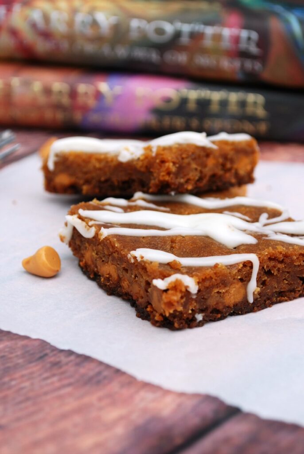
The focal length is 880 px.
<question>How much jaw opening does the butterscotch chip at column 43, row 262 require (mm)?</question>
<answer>10 mm or so.</answer>
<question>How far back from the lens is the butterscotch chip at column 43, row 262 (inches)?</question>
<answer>Depth: 9.3 in.</answer>
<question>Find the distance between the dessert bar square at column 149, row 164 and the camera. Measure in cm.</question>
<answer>The depth is 26.0 cm.</answer>
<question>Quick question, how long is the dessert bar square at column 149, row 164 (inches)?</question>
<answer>Best guess, 2.6 in.</answer>
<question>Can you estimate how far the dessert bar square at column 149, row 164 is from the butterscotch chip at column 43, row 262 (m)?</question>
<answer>About 0.046 m apart.</answer>
